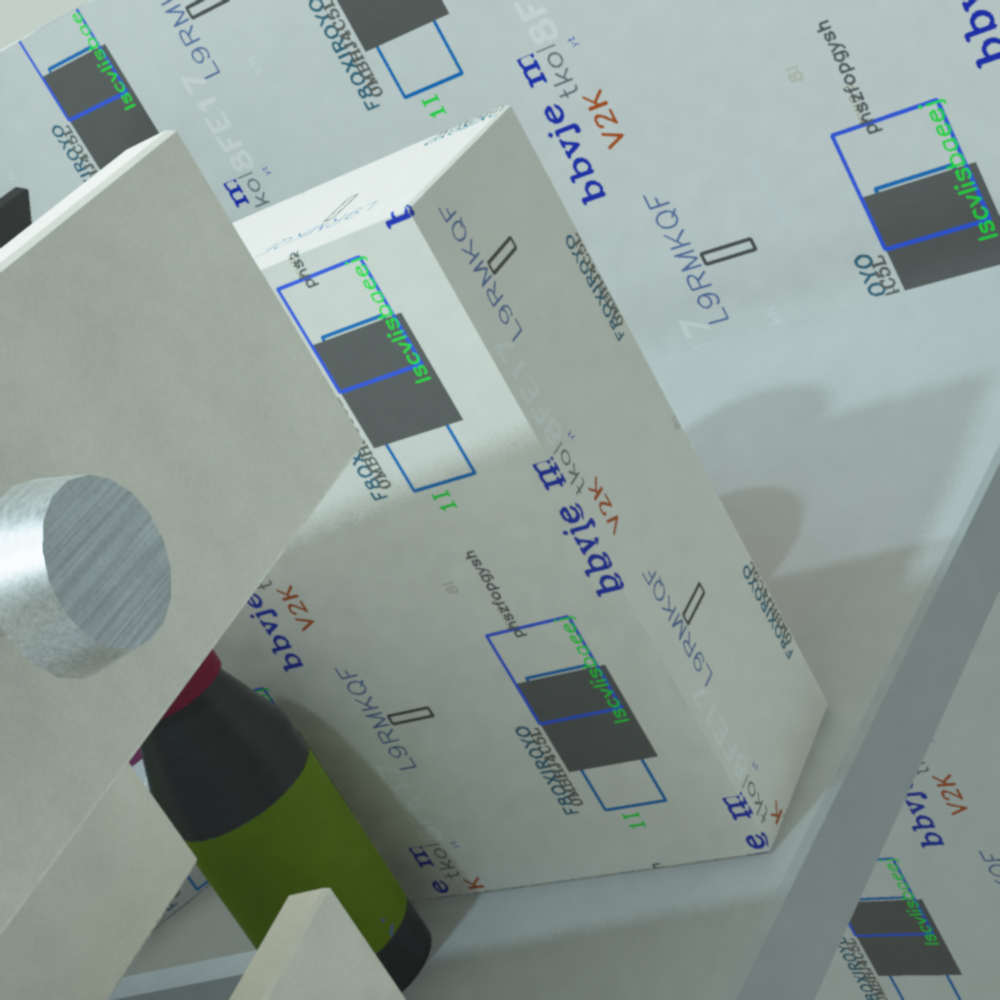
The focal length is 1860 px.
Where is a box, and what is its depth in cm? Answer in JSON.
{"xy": [510, 549], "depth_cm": 47.3}
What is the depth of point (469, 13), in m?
0.87
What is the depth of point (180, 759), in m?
0.50
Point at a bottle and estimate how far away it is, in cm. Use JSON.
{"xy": [271, 818], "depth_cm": 50.2}
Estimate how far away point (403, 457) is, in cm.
47.0
